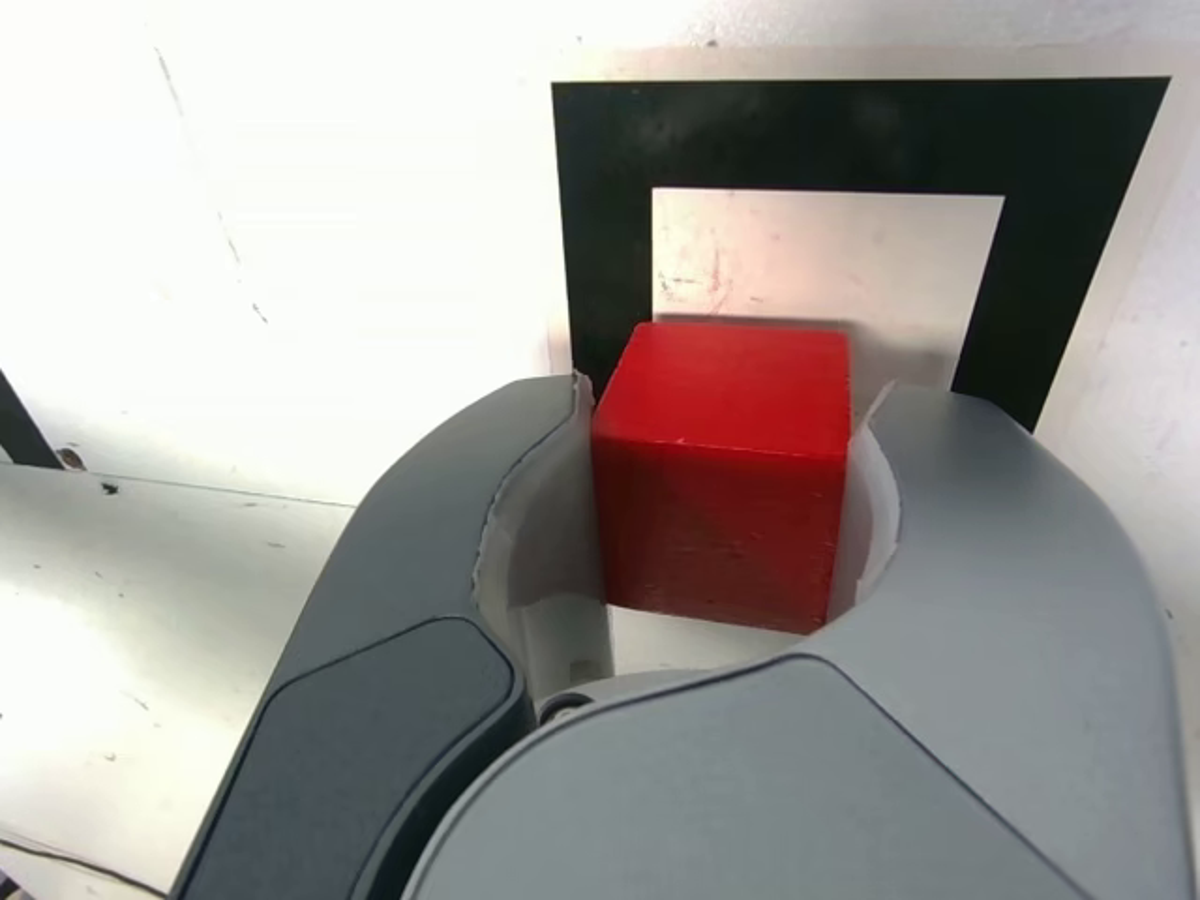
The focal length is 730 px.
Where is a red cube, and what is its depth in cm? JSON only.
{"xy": [722, 420], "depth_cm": 11.3}
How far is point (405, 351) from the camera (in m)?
0.17
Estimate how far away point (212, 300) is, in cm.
17.5
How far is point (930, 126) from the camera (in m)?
0.12
